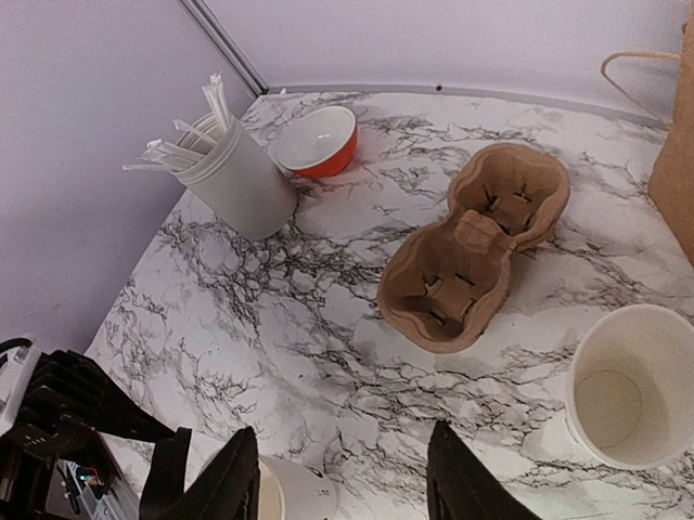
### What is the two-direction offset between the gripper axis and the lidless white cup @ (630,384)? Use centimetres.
Move 23.0 centimetres to the right and 9.9 centimetres down.

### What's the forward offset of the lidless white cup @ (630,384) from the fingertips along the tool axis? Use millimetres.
Looks like 92 millimetres.

